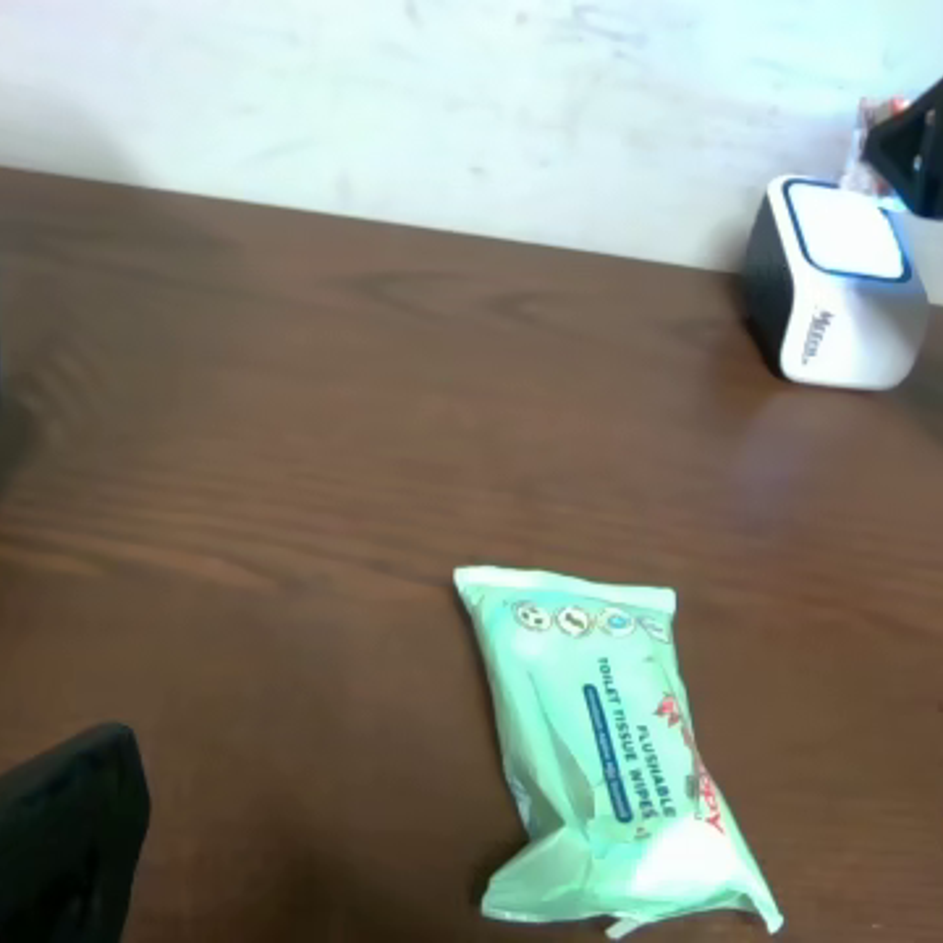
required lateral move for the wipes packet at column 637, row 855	right
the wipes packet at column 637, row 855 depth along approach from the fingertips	9.0 cm
